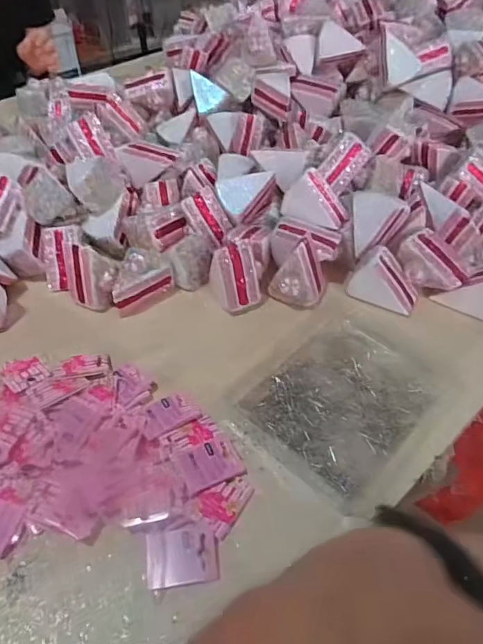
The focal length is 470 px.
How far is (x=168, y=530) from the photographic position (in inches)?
17.42

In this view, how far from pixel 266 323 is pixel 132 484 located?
0.27 metres

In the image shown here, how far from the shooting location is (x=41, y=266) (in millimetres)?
662

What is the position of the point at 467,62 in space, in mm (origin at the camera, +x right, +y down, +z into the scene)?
(416, -478, 863)

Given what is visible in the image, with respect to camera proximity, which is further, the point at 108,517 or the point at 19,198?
the point at 19,198

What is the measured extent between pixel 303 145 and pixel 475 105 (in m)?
0.37

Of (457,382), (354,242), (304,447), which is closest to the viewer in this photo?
(304,447)

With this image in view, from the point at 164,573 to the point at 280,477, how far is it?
14.2 cm

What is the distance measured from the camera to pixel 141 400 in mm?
540

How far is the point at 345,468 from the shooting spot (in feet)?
1.60

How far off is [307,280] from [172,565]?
1.200ft

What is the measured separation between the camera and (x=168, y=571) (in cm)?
42.6

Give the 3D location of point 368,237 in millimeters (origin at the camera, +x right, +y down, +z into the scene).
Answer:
(176, -116, 647)

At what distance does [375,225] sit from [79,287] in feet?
1.34

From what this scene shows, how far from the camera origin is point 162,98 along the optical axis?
922 mm

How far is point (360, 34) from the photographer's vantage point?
93.3 centimetres

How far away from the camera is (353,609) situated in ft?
0.51

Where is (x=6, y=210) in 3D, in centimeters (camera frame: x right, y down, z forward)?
(-32.9, -15.6, 65.7)

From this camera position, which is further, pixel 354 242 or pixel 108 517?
pixel 354 242

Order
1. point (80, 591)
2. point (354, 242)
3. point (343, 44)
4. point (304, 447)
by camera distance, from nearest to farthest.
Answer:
1. point (80, 591)
2. point (304, 447)
3. point (354, 242)
4. point (343, 44)

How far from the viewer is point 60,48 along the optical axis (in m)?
2.36

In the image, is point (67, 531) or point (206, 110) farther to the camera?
point (206, 110)

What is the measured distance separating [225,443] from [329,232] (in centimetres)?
33.5
